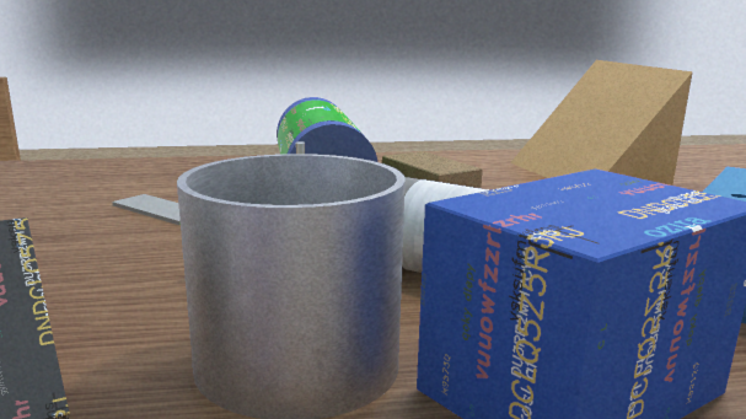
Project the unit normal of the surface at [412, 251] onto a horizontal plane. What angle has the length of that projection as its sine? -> 75°
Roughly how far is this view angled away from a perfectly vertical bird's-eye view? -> 74°
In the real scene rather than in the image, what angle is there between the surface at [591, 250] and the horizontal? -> 1°
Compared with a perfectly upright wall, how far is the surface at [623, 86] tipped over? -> 42°
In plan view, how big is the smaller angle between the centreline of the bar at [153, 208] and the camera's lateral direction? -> 37°
